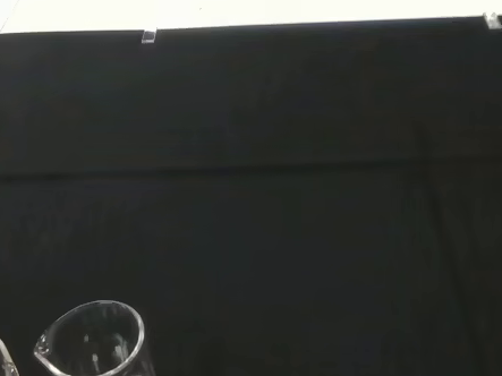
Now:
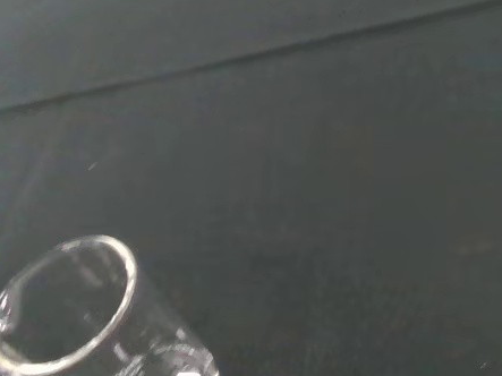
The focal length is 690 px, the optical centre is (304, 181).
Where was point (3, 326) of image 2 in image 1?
[44, 350]
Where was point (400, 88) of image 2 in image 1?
[283, 216]
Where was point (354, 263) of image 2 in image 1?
[251, 332]
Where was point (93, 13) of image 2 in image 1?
[30, 105]
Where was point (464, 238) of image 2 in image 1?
[321, 322]
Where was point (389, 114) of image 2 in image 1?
[275, 233]
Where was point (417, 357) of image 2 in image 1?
out of view
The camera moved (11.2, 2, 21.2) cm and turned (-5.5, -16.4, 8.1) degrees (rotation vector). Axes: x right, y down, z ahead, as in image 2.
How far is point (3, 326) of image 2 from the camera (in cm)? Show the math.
In image 1: (44, 350)
Lens distortion: small
Without the rotation = (44, 350) rotated by (5.5, 16.4, -8.1) degrees = (275, 292)
Shift in x = 275 - 3 = 272 px
Pixels from centre = 275 - 304 = -29 px
Depth = (focal length * move right - pixels from centre * move ahead) / shift = (690 * 11.2 - (-29) * 21.2) / 272 = (7728 - (-614.8)) / 272 = 8342.8 / 272 = 30.7 cm
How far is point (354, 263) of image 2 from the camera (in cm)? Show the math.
In image 1: (251, 332)
Lens distortion: small
Without the rotation = (251, 332) rotated by (5.5, 16.4, -8.1) degrees = (467, 258)
Shift in x = 467 - 354 = 113 px
Pixels from centre = 467 - 304 = 163 px
Depth = (focal length * move right - pixels from centre * move ahead) / shift = (690 * 11.2 - 163 * 21.2) / 113 = (7728 - 3455.6) / 113 = 4272.4 / 113 = 37.8 cm
